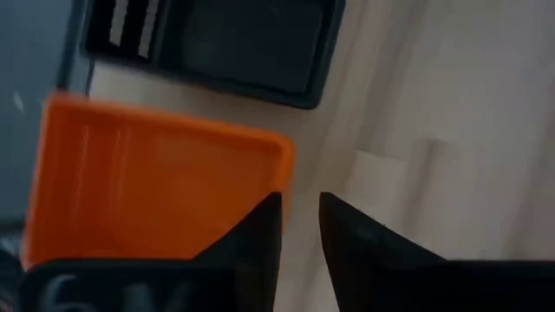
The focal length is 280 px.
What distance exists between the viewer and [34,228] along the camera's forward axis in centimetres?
17.2

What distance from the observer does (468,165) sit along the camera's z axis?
0.738ft

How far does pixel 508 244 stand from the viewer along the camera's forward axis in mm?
221

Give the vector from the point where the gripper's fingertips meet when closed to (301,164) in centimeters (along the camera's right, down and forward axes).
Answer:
(0.9, -1.4, 14.0)

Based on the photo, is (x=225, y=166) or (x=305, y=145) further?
(x=305, y=145)

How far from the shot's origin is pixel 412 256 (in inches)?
2.37

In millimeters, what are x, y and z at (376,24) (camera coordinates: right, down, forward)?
(82, -113, 236)

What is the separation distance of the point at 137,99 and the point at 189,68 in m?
0.074

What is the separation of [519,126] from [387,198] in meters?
0.115

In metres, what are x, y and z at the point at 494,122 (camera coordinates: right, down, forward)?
(0.171, -0.029, 0.221)

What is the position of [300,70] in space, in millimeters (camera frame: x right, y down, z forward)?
(18, -75, 239)

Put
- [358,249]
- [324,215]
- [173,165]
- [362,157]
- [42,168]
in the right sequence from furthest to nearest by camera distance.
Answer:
[362,157], [173,165], [42,168], [324,215], [358,249]

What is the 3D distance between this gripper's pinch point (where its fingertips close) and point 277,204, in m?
0.021

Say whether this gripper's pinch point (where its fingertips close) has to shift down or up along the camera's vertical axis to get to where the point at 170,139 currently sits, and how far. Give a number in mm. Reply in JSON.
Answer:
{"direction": "up", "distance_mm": 34}

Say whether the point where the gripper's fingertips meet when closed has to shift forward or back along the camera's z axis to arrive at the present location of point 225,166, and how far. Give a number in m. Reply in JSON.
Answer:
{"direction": "forward", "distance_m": 0.101}

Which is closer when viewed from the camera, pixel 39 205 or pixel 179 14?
pixel 39 205

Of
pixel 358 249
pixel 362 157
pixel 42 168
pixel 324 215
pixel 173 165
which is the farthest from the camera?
pixel 362 157

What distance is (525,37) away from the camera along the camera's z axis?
0.709 ft

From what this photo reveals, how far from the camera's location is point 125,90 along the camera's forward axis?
280mm

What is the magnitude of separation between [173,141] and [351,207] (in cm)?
16.3

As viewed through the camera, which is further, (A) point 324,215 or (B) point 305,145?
(B) point 305,145

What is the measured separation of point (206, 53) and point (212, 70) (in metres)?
0.016

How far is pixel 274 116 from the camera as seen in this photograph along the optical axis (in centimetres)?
25.3

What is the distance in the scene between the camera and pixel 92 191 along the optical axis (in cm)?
20.5

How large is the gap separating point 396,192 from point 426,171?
0.030 m

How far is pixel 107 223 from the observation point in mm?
217
